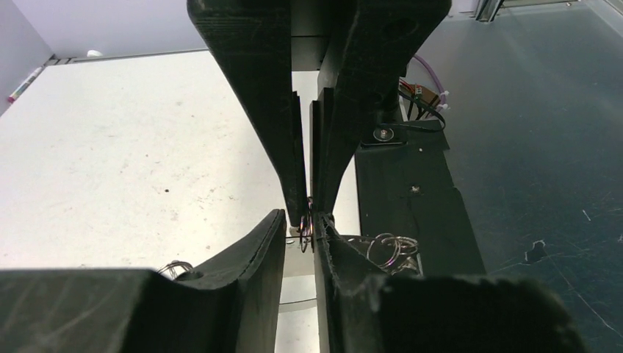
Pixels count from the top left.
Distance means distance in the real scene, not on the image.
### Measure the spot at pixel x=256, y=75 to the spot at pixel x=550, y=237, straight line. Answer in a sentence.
Taking depth into account, the spot at pixel x=256, y=75 and the spot at pixel x=550, y=237 are 41.7 cm apart.

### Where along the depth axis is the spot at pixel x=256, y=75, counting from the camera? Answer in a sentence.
From the viewpoint of this photo, the spot at pixel x=256, y=75 is 9.0 cm away.

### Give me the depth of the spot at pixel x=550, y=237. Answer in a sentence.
From the viewpoint of this photo, the spot at pixel x=550, y=237 is 36.7 cm away.

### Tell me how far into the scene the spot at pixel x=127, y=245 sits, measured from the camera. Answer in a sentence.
Along the camera's viewing axis, the spot at pixel x=127, y=245 is 42.1 cm out.

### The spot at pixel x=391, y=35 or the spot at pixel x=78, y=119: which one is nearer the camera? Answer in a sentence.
Of the spot at pixel x=391, y=35 and the spot at pixel x=78, y=119, nearest the camera position is the spot at pixel x=391, y=35.

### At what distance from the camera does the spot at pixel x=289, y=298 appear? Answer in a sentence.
The photo places the spot at pixel x=289, y=298 at a depth of 35.6 cm.

